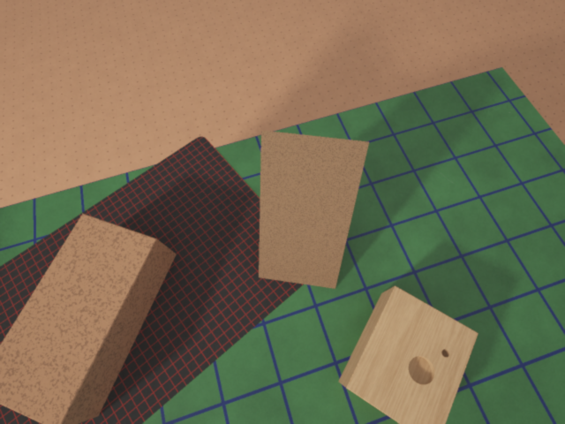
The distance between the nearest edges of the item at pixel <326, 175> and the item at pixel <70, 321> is 3.8 in.
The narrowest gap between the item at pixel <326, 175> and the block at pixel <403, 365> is 1.8 in.
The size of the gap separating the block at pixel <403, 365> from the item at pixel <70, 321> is 8.1 in.
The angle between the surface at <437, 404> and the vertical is 90 deg.
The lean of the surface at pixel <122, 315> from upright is 1 deg.
